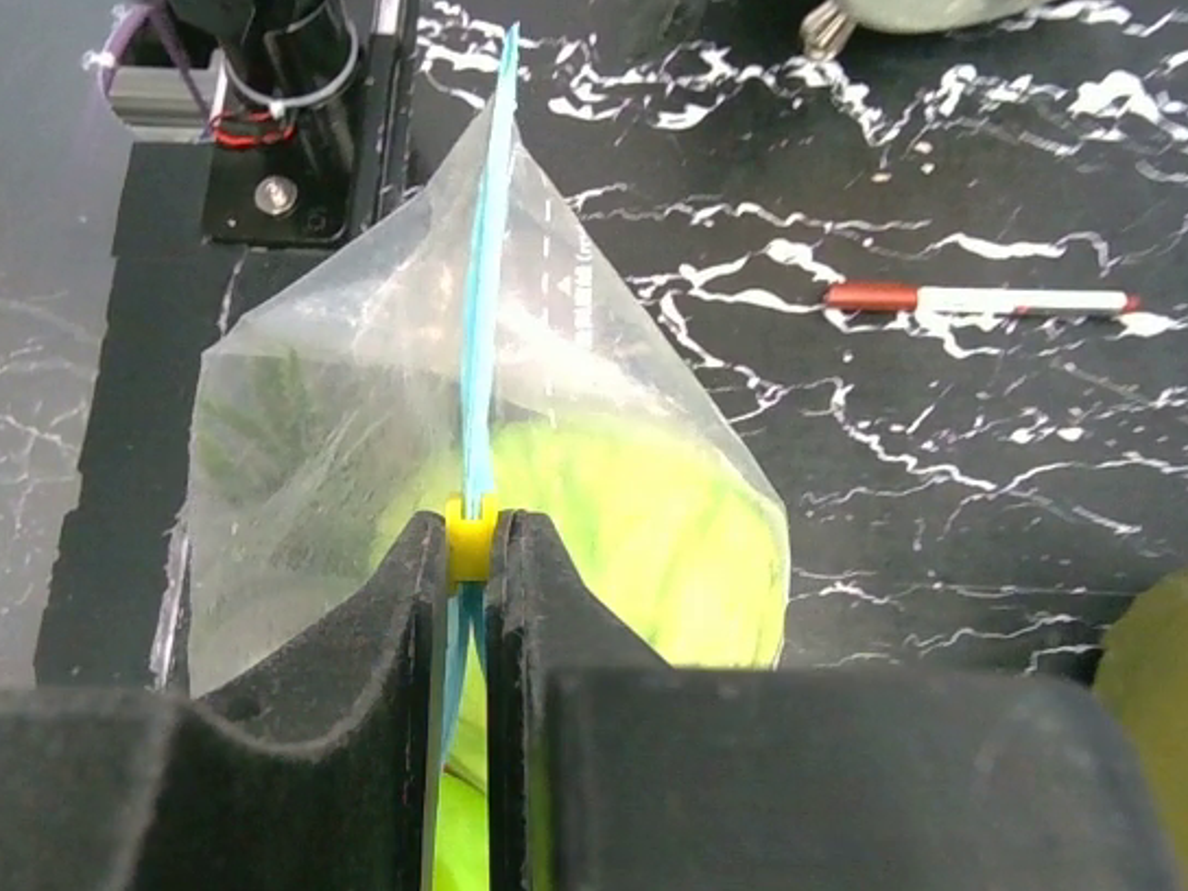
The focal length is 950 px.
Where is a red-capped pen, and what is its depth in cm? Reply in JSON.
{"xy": [852, 295], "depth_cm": 43.0}
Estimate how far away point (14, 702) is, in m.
0.033
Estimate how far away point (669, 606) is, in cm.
18.6
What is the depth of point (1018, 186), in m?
0.455
